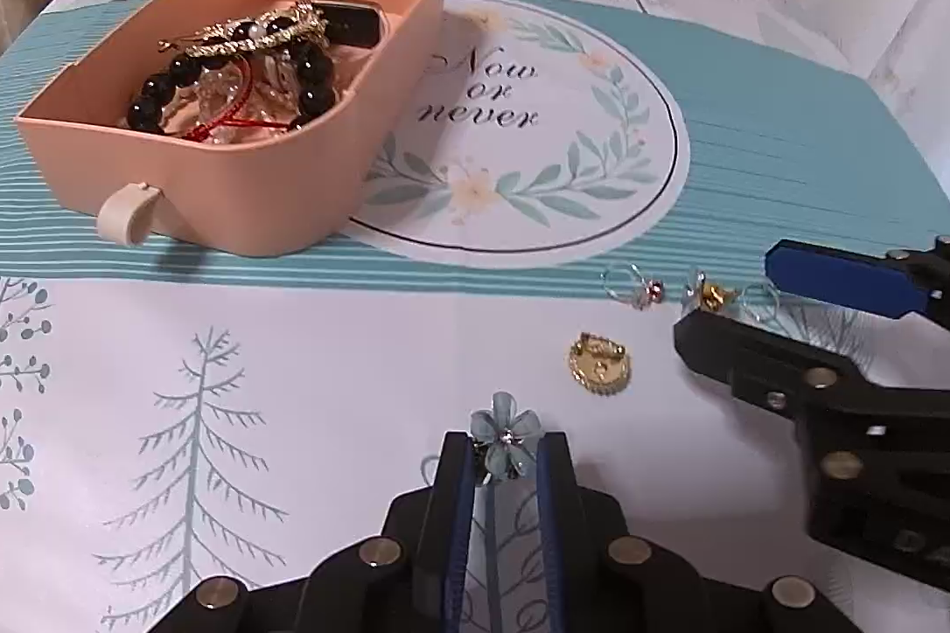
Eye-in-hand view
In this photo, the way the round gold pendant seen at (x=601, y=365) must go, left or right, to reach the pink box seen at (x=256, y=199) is left.
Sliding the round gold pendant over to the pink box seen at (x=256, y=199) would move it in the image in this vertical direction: up.
